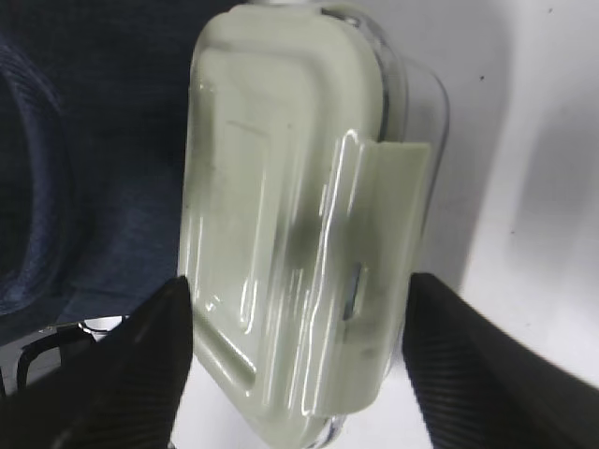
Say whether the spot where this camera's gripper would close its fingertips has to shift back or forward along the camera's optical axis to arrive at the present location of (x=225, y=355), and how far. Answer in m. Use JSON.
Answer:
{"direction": "forward", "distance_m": 0.047}

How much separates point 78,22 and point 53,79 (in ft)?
0.088

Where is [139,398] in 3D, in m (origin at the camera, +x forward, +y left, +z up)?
(0.083, 0.029, -0.034)

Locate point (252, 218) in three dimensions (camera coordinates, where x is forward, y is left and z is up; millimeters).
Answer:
(148, 16, -4)

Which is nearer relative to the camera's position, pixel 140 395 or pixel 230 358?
pixel 140 395

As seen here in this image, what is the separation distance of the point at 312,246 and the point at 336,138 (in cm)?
3.0

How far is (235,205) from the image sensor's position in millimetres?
156

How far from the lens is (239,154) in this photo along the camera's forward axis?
0.497ft

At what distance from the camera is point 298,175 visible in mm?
126

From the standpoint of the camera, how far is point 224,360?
168mm

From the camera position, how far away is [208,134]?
164 mm

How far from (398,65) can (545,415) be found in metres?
0.087

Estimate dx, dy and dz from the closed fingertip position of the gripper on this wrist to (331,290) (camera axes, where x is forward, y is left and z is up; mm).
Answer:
(3, -9, 3)

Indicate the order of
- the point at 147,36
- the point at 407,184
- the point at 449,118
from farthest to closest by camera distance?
the point at 147,36, the point at 449,118, the point at 407,184

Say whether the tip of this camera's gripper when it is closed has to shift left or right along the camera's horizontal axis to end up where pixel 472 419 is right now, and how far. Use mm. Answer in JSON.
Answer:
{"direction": "right", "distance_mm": 31}

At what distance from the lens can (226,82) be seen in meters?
0.152

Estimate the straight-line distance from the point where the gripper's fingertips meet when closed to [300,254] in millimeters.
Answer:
14

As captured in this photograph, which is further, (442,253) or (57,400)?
(442,253)

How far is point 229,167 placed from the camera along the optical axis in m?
0.157

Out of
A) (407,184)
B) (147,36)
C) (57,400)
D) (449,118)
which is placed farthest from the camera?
(147,36)

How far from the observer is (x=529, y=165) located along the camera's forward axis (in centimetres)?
13.7

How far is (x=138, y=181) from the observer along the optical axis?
0.690 ft

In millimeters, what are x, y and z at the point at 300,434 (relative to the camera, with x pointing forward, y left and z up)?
(142, 0, -70)

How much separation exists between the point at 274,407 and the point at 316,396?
0.064ft

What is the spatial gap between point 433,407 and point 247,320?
0.072 metres

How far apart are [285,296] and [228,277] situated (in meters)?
0.035
